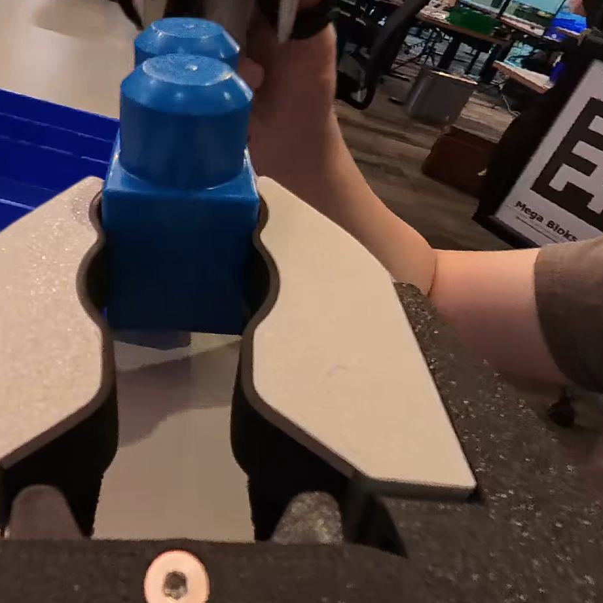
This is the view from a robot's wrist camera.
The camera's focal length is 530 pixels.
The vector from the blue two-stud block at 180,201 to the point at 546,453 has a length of 6.9 cm.
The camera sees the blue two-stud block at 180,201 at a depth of 10.1 cm.
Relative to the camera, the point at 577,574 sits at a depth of 6.8 cm.
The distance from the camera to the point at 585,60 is 78.1 cm.
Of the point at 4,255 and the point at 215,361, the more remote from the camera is the point at 215,361.
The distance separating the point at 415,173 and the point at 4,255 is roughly 343.0 cm.
